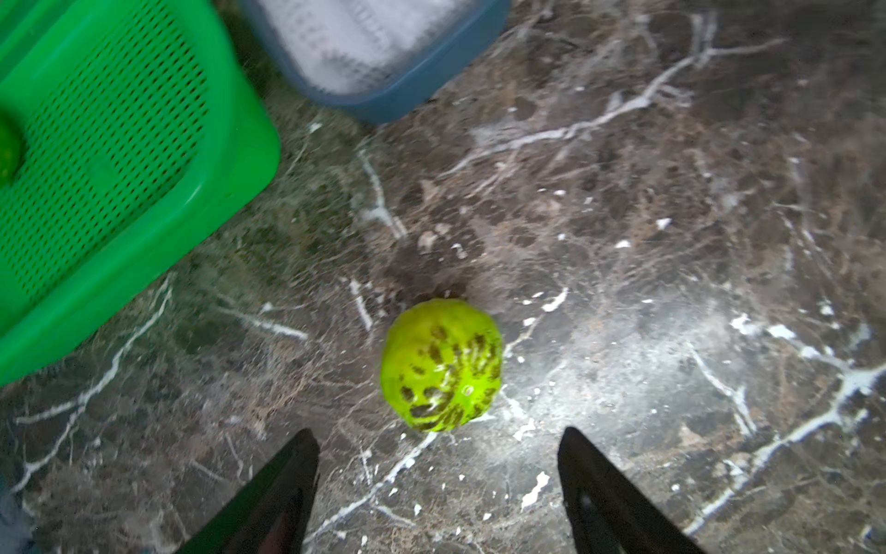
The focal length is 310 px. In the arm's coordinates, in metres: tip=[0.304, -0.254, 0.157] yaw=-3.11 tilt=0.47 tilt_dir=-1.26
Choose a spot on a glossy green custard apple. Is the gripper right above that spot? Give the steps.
Glossy green custard apple: pixel (441, 362)
Spot straight below the gripper: (453, 371)
Error right in the image ≈ -0.006 m
Error up in the image ≈ 0.004 m
Image right, in the arm's axes = (cos(yaw), sin(yaw)) = (cos(-3.11), sin(-3.11)) = (-1.000, -0.032)
Image up, in the arm's axes = (-sin(yaw), cos(yaw)) = (0.032, -1.000)
Move = error right × image right + error up × image up = -0.006 × (-1.000, -0.032) + 0.004 × (0.032, -1.000) = (0.006, -0.004) m
New position = tip + move = (0.304, -0.254) + (0.006, -0.004) = (0.310, -0.258) m
Length of the move = √(0.006² + (-0.004)²) = 0.007 m
Lined up (within 0.02 m)? 0.007 < 0.02, so yes
